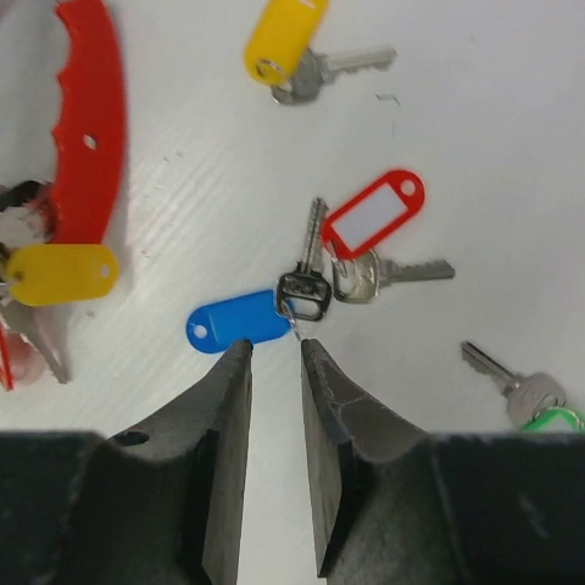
Considering only straight-line distance, is the yellow-tagged key at x=285, y=37 more than 8 inches from the gripper's fingertips? Format: JSON
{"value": false}
Would a person carrying the blue-tagged key at x=240, y=321 over to the red-tagged key at x=374, y=213 have to move it toward the right or the left side of the photo? Format: JSON
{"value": "right"}
Does steering the gripper right carry it away from the green-tagged key at x=539, y=408? Format: JSON
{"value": false}
